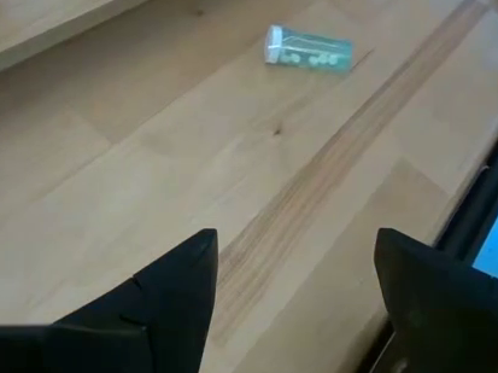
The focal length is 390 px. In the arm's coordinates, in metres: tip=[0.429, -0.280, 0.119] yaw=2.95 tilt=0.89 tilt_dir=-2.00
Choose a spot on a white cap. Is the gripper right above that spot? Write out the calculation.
White cap: at (273, 45)
Where the gripper would land: (218, 321)
Error right in the picture ~ 0.026 m
Error up in the picture ~ 0.187 m
Picture right, in the arm's axes = (cos(yaw), sin(yaw)) = (cos(2.95), sin(2.95)) = (-0.982, 0.190)
Picture up, in the arm's axes = (-sin(yaw), cos(yaw)) = (-0.190, -0.982)
Move = error right * picture right + error up * picture up = 0.026 * (-0.982, 0.190) + 0.187 * (-0.190, -0.982) = (-0.061, -0.179) m
Goal = tip + move = (0.429, -0.280) + (-0.061, -0.179) = (0.368, -0.459) m
Distance to move = sqrt((-0.061)**2 + (-0.179)**2) = 0.189 m
Lined up (within 0.02 m)? 0.189 >= 0.02, so no
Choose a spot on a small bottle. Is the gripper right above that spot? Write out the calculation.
Small bottle: at (297, 50)
Where the gripper would land: (218, 321)
Error right in the picture ~ 0.045 m
Error up in the picture ~ 0.191 m
Picture right, in the arm's axes = (cos(yaw), sin(yaw)) = (cos(2.95), sin(2.95)) = (-0.982, 0.190)
Picture up, in the arm's axes = (-sin(yaw), cos(yaw)) = (-0.190, -0.982)
Move = error right * picture right + error up * picture up = 0.045 * (-0.982, 0.190) + 0.191 * (-0.190, -0.982) = (-0.080, -0.179) m
Goal = tip + move = (0.429, -0.280) + (-0.080, -0.179) = (0.349, -0.459) m
Distance to move = sqrt((-0.080)**2 + (-0.179)**2) = 0.196 m
Lined up (within 0.02 m)? 0.196 >= 0.02, so no
